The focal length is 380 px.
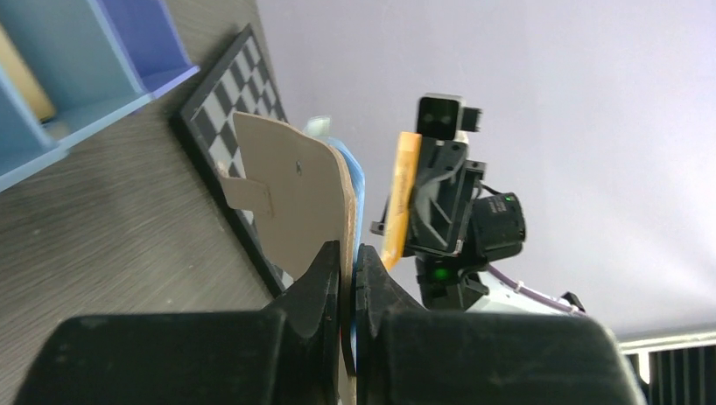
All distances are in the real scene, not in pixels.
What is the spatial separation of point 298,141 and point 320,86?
65.4 cm

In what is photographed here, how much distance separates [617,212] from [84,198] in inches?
36.09

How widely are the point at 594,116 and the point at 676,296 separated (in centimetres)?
45.4

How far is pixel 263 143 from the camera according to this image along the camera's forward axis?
0.17 metres

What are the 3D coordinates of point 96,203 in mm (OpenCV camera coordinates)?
(-180, 1, 256)

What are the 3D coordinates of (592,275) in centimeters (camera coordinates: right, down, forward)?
(51.8, 16.1, 83.7)

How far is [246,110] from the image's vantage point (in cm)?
50.4

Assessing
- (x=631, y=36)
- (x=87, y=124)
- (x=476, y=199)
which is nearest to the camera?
(x=87, y=124)

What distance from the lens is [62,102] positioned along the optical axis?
20.9 cm

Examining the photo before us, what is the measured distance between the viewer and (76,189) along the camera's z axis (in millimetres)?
242

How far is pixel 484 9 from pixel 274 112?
447mm

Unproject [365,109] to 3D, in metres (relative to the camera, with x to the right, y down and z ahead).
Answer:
(0.015, -0.190, 0.775)

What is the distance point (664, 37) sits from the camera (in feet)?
2.34

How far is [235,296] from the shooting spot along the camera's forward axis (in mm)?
419

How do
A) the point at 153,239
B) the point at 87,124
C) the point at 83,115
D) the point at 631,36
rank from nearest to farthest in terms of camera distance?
1. the point at 87,124
2. the point at 83,115
3. the point at 153,239
4. the point at 631,36

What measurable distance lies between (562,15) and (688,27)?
0.759 feet

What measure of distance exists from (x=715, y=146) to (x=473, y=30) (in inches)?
21.13

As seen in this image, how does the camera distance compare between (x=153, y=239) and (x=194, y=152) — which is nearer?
(x=153, y=239)

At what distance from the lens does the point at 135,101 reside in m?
0.20

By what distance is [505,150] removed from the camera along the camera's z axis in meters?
0.78

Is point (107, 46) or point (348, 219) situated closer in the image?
point (348, 219)

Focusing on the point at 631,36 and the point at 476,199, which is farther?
the point at 631,36

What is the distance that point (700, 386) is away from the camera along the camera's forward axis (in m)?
2.88
